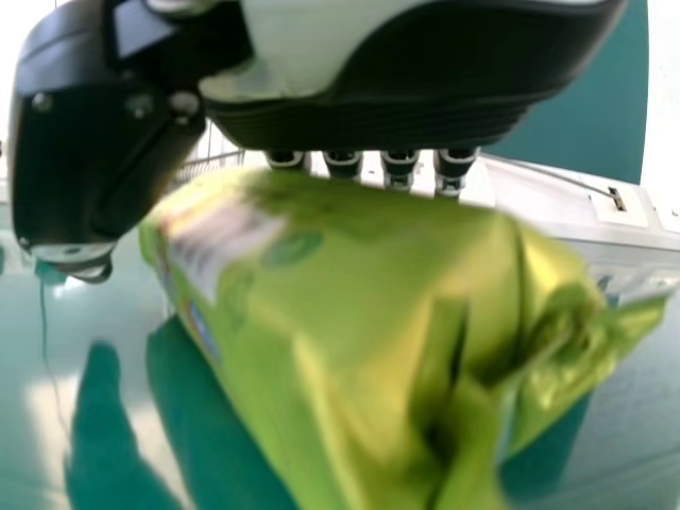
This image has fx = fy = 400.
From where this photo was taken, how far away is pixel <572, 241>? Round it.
It's roughly 49 centimeters from the lens.

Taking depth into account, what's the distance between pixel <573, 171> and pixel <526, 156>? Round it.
About 9 centimeters apart.

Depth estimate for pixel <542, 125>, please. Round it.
I'd estimate 55 centimeters.

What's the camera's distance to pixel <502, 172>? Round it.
Roughly 50 centimeters.

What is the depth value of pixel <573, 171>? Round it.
It's about 58 centimeters away.

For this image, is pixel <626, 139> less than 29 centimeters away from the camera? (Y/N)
N

